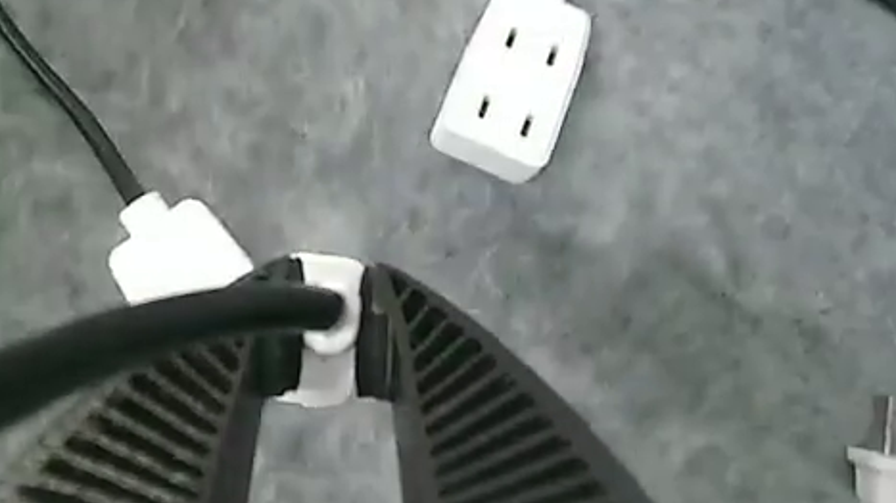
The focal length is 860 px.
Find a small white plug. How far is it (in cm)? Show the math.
Location: (177, 250)
Edge pixels: (111, 254), (226, 232)
Size in the image = √((226 − 111)² + (254 − 232)²) = 117 px
Real size ≈ 2.9 cm
Distance from the camera = focal length × real size / size in the image = 860 × 2.9 / 117 = 21.3 cm
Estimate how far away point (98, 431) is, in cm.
9.4
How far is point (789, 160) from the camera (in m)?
0.251
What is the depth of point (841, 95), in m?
0.257
